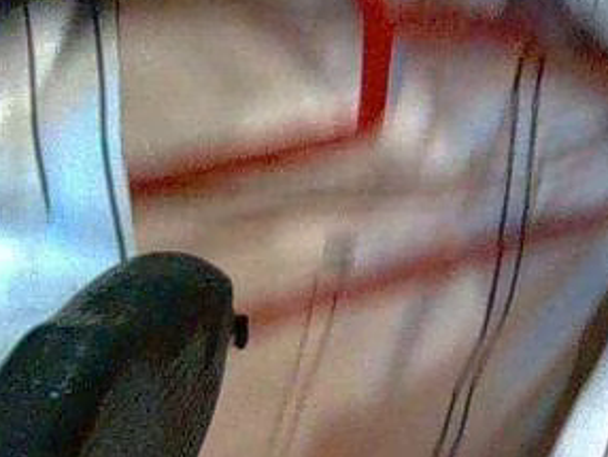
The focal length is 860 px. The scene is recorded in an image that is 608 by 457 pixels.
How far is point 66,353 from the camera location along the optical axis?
77 mm

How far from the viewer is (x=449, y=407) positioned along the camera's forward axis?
282 millimetres

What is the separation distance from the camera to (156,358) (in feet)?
0.28

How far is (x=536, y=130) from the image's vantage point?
10.09 inches

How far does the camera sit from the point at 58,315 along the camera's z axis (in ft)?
0.28

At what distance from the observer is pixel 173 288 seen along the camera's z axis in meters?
0.10

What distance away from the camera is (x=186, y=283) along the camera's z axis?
3.84 inches

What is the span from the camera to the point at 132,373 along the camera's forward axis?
78mm
